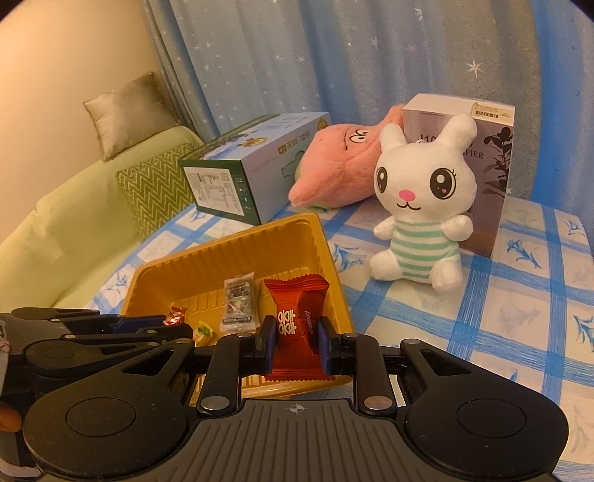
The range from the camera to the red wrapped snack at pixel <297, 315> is 13 centimetres.
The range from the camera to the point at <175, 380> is 7 centimetres.
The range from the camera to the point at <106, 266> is 118 centimetres.
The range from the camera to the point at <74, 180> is 100 centimetres.
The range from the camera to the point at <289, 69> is 63 centimetres.
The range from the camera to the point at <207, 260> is 36 centimetres.
